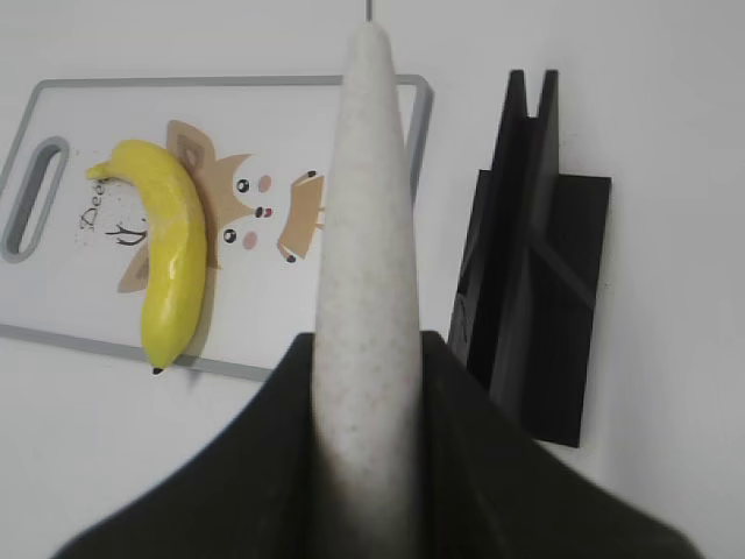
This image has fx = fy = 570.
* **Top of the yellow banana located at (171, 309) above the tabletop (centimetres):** 3.6
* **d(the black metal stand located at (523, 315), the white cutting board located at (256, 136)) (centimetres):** 25.7
